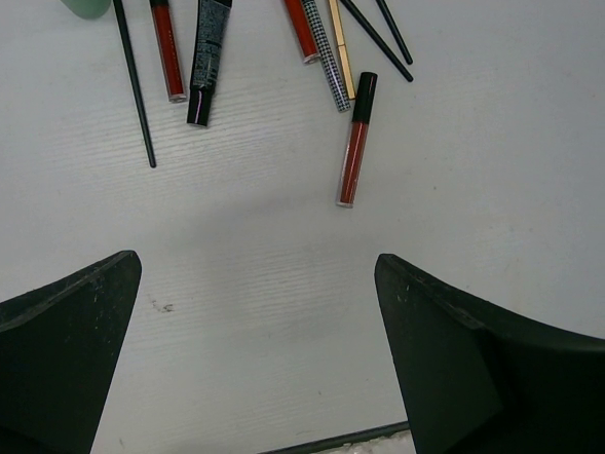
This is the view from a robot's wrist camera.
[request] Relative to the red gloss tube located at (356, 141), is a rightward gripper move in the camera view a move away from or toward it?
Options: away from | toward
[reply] toward
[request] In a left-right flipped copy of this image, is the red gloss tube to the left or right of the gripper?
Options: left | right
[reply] left
